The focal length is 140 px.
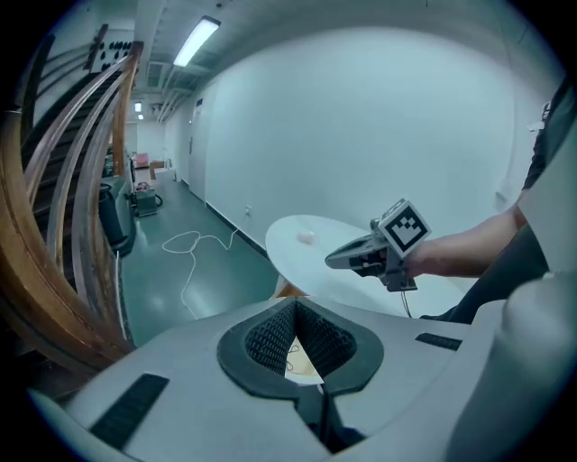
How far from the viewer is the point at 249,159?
1.212m

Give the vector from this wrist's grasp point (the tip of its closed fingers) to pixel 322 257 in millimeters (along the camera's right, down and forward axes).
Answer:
(89, 36, 328)

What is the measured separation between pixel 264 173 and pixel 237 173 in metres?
0.443

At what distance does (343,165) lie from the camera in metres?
0.758

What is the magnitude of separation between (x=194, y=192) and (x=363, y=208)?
3014 millimetres

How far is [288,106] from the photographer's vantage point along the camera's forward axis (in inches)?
32.87

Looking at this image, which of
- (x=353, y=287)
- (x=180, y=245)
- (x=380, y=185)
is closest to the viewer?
(x=353, y=287)

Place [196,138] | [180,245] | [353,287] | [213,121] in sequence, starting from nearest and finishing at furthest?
[353,287] < [180,245] < [213,121] < [196,138]

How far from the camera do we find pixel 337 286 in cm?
34.3

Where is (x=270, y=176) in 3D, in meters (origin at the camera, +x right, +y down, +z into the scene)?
(-0.197, -0.467, 1.120)

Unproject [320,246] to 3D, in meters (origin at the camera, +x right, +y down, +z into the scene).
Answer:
(0.102, 0.061, 0.493)

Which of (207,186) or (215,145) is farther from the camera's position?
(207,186)

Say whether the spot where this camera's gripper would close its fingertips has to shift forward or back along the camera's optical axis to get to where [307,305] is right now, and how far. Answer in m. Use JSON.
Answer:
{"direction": "back", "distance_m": 0.018}

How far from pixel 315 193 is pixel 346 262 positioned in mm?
752

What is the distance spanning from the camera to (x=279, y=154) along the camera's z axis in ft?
3.291

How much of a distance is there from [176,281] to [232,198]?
106.9 cm

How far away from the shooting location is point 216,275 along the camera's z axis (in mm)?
1076

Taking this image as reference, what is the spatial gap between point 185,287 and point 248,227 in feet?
2.845

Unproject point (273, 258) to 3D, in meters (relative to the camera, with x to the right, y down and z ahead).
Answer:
(-0.055, 0.080, 0.381)

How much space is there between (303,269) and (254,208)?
1107 mm

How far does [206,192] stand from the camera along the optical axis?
78.74 inches

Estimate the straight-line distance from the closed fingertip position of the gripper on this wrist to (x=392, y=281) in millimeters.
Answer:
205

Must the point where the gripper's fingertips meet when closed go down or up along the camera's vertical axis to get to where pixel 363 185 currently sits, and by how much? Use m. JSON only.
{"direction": "up", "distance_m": 0.317}

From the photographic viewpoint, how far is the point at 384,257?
205 millimetres

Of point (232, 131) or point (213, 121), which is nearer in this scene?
point (232, 131)

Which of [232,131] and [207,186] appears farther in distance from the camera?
[207,186]

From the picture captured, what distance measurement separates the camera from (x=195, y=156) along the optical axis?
6.658 ft
